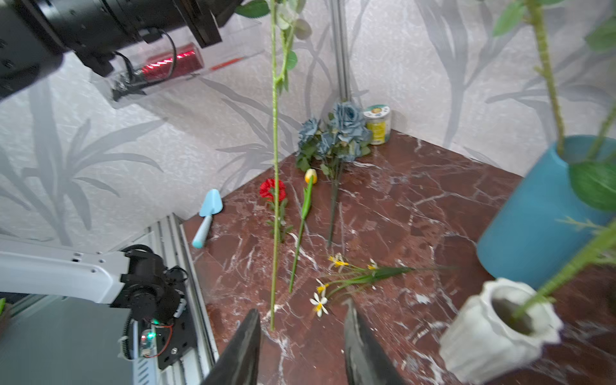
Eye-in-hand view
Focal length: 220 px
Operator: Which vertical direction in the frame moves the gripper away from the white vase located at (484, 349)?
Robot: up
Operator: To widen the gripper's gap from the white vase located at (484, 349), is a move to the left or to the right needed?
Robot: left
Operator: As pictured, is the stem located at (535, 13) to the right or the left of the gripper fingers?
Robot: right
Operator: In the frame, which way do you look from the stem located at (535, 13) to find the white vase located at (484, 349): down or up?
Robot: down
